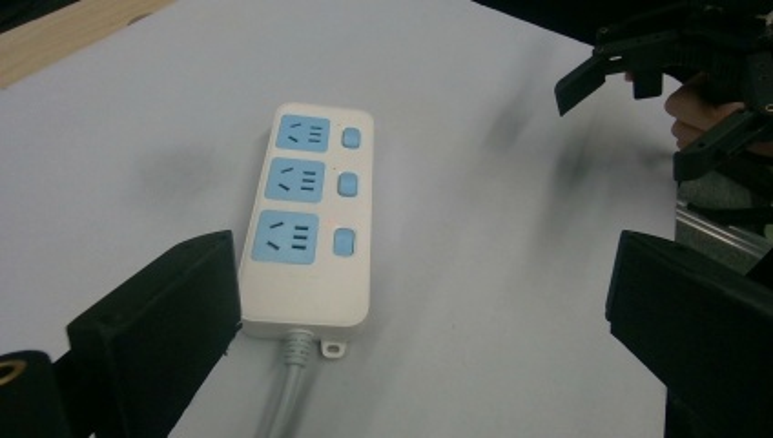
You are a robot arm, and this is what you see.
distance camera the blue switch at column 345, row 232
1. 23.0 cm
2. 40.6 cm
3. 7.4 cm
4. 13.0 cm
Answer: 1
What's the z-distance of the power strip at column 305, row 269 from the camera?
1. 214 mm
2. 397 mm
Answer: 1
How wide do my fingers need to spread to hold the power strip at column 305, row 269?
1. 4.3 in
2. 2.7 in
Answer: 2
